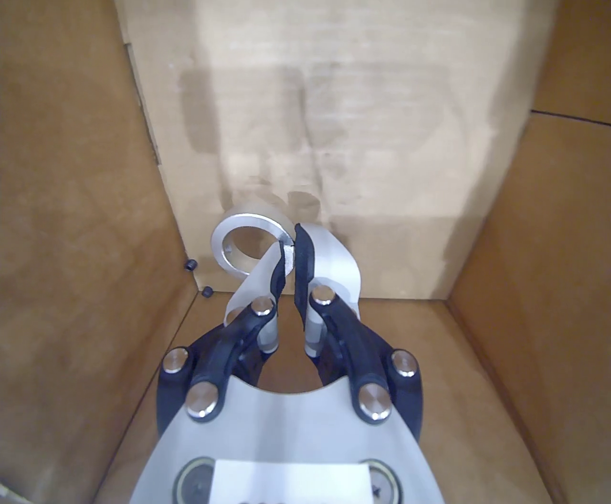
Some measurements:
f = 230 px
The front-to-back separation from point (x=153, y=141) back to point (x=460, y=331) is 34 millimetres.
Along the camera's viewing axis, point (x=110, y=443) is 104 millimetres out.
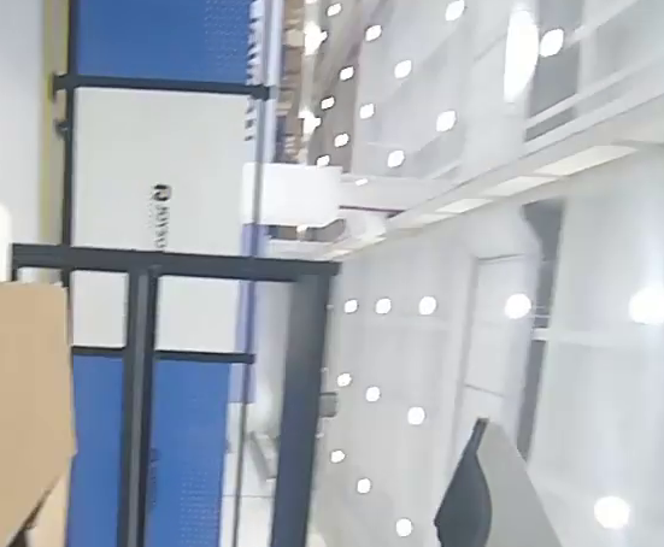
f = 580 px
The front-to-back separation from point (x=269, y=352) back to point (x=398, y=119) is 3723 millimetres.
Along the camera's viewing axis, point (x=106, y=195) is 3024 millimetres out.
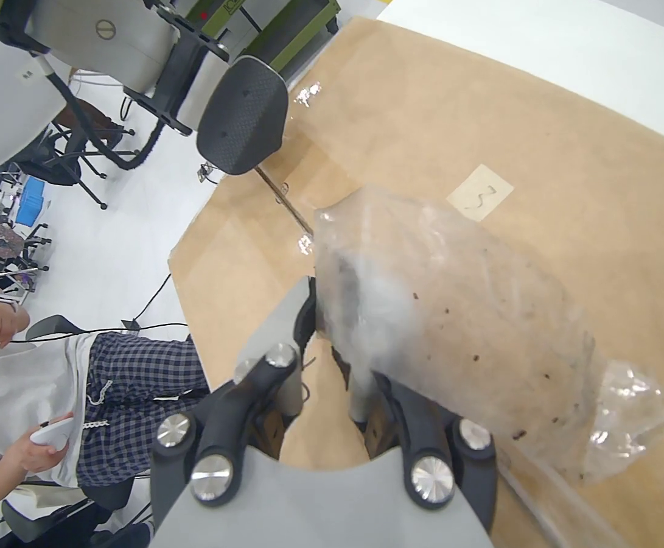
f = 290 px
The front-to-back separation from point (x=345, y=449) back to point (x=199, y=313) is 91 millimetres.
Along the camera's viewing axis, point (x=503, y=126) is 119 millimetres out.
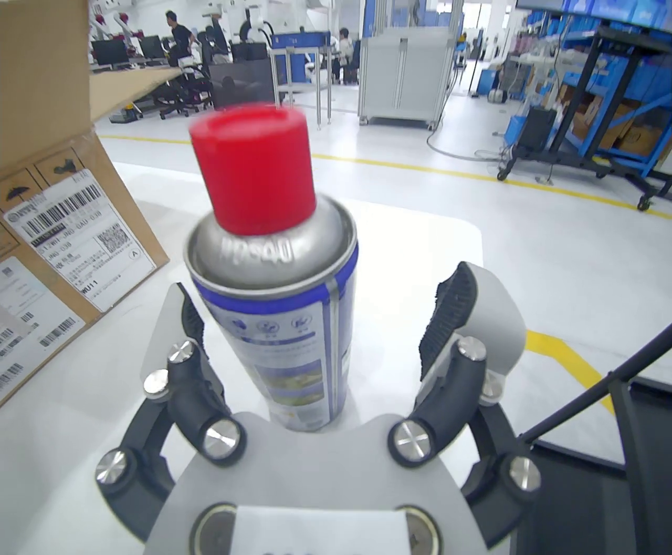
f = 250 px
Along the camera's viewing axis, the white cabinet @ (x=399, y=69) is 2585 millimetres out.
